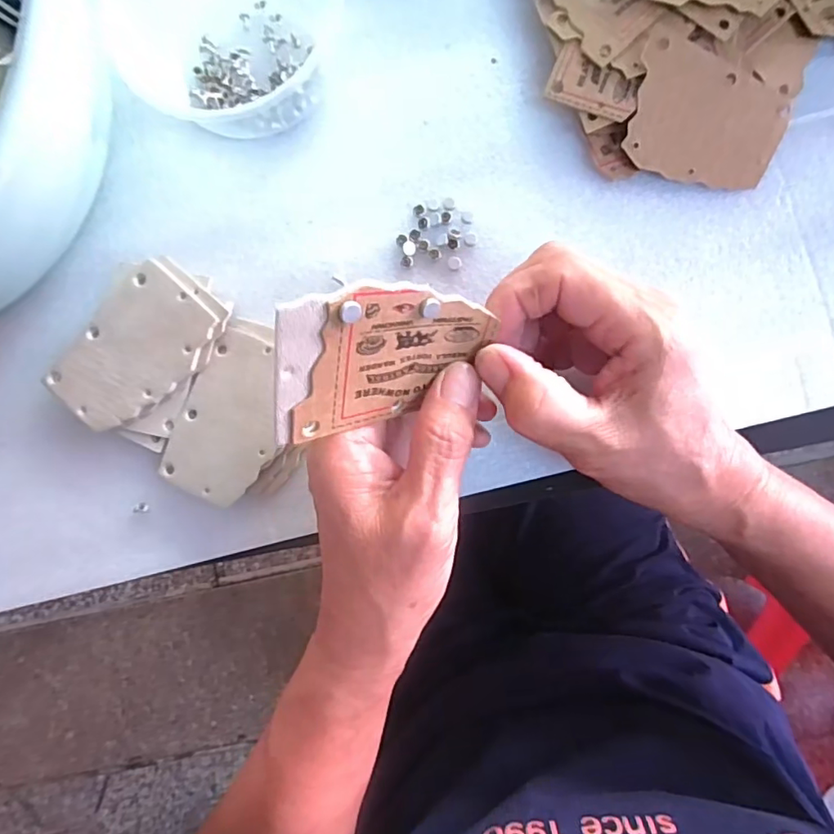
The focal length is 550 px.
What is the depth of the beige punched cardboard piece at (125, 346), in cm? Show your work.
Edge pixels: (195, 280), (82, 422)
Actual size ≈ 9.2 cm
Size in the image = √((195 − 82)² + (422 − 280)²) = 181 px
Depth = focal length × actual size ÷ size in the image = 550 × 9.2 ÷ 181 = 28.0 cm
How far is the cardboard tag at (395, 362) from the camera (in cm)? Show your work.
Edge pixels: (275, 386), (495, 320)
Actual size ≈ 8.0 cm
Size in the image = √((495 − 275)² + (386 − 320)²) = 230 px
Depth = focal length × actual size ÷ size in the image = 550 × 8.0 ÷ 230 = 19.1 cm
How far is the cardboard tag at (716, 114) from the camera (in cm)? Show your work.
Edge pixels: (637, 94), (786, 131)
Actual size ≈ 7.4 cm
Size in the image = √((786 − 637)² + (131 − 94)²) = 154 px
Depth = focal length × actual size ÷ size in the image = 550 × 7.4 ÷ 154 = 26.4 cm
